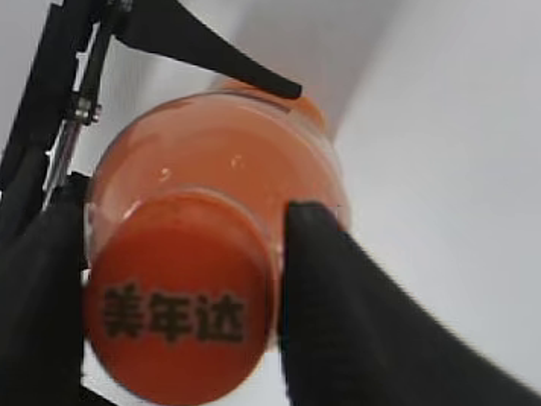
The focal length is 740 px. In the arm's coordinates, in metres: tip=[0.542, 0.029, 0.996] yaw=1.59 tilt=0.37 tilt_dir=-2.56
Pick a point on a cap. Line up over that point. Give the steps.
Cap: pixel (184, 318)
Spot straight below the gripper: (188, 262)
Gap right in the picture: about 0.002 m
Gap up in the picture: about -0.005 m
Picture right, in the arm's axes = (cos(yaw), sin(yaw)) = (cos(1.59), sin(1.59)) = (-0.019, 1.000)
Picture up, in the arm's axes = (-sin(yaw), cos(yaw)) = (-1.000, -0.019)
Move = gap right * picture right + gap up * picture up = 0.002 * (-0.019, 1.000) + (-0.005) * (-1.000, -0.019) = (0.005, 0.002) m
New position = tip + move = (0.542, 0.029) + (0.005, 0.002) = (0.547, 0.031) m
Distance to move = sqrt(0.005^2 + 0.002^2) = 0.005 m
Lined up before the move (within 0.02 m)? 0.005 < 0.02, so yes
